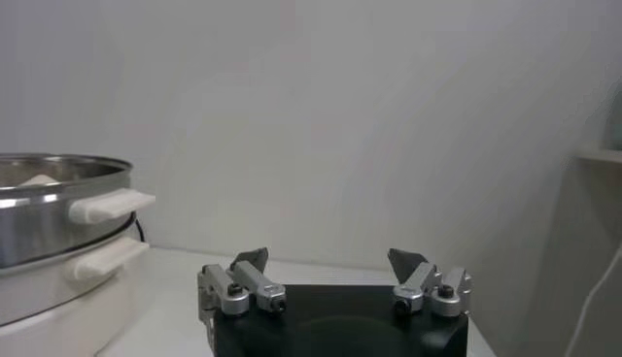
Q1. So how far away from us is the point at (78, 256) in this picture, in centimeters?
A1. Roughly 32 centimeters

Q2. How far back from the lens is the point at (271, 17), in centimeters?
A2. Roughly 61 centimeters

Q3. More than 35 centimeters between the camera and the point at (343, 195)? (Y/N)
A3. Y

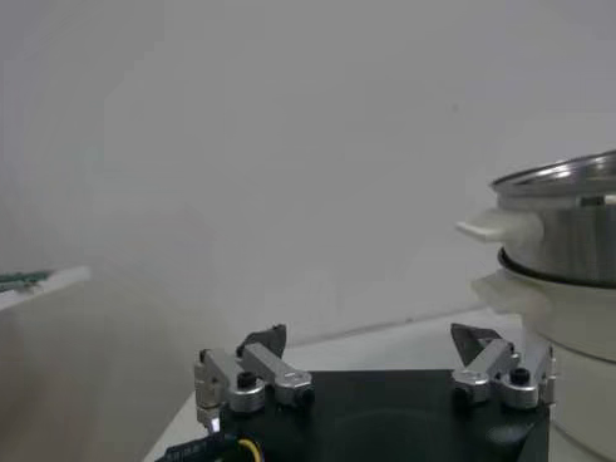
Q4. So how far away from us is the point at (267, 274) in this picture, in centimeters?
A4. Roughly 69 centimeters

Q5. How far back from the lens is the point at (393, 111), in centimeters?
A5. Roughly 64 centimeters

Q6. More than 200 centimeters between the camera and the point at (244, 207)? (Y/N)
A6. N

